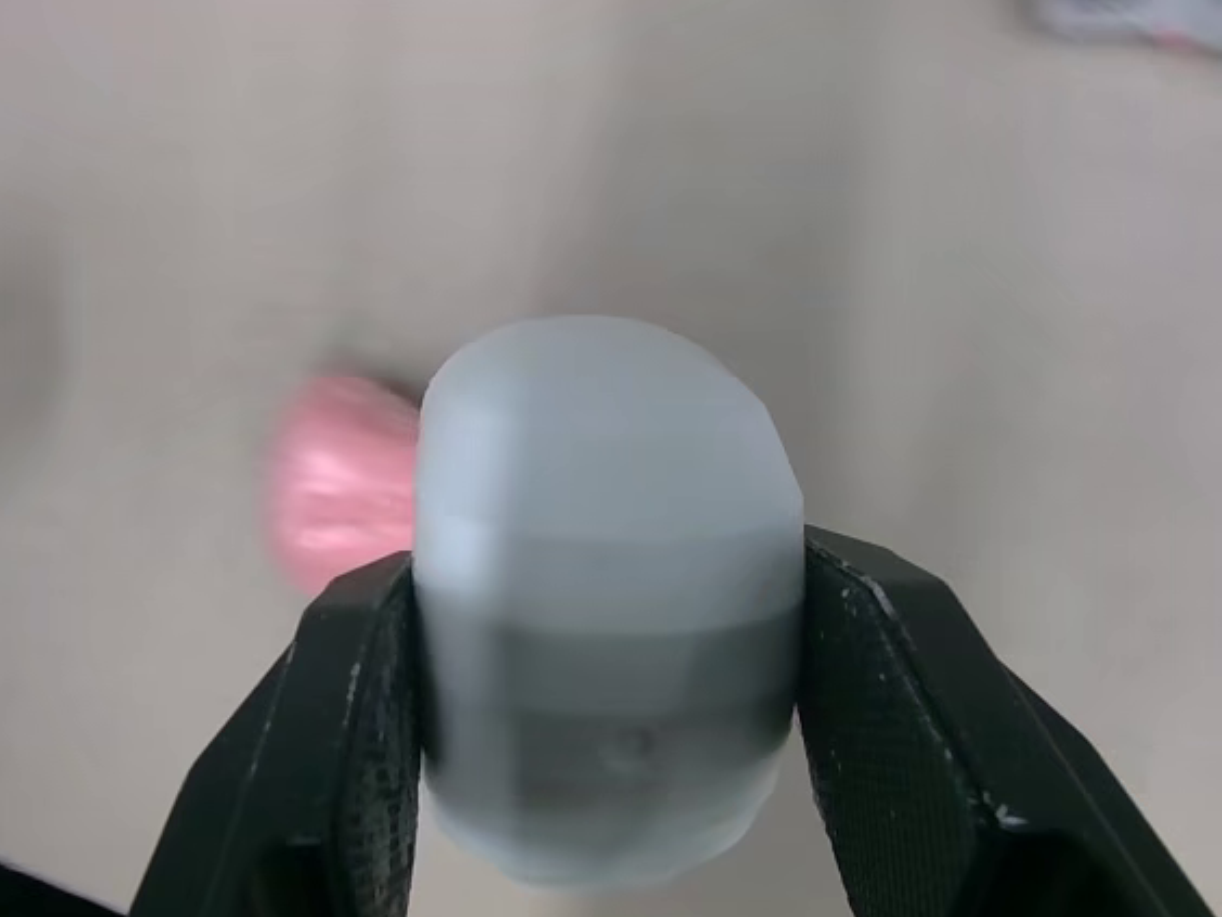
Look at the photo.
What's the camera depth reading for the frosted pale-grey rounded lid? Approximately 8 cm.
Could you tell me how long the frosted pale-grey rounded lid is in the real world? About 6 cm, I think.
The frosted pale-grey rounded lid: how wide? Just about 4 cm.
